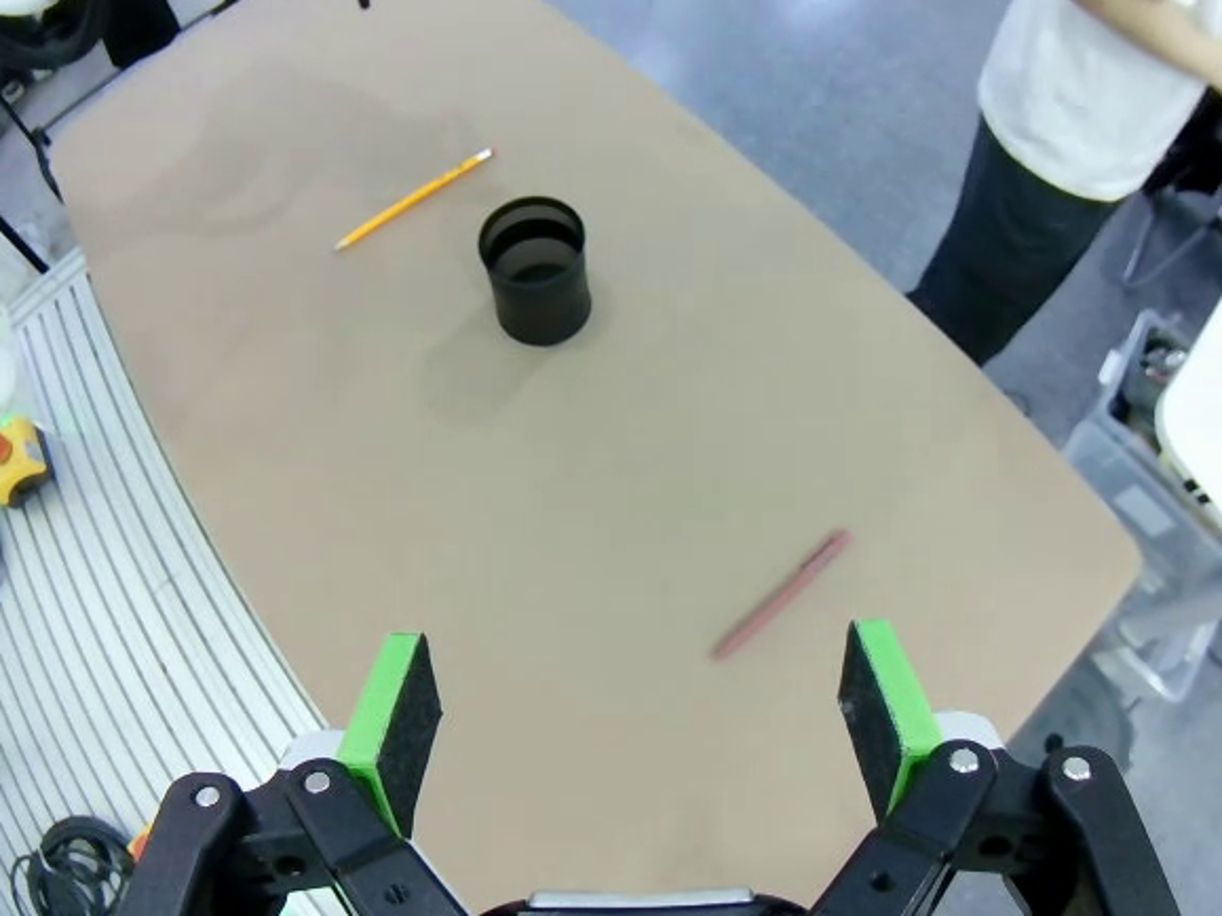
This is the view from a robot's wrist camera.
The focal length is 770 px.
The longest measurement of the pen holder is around 119 mm.
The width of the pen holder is 71 mm.
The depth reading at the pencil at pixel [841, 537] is 574 mm.
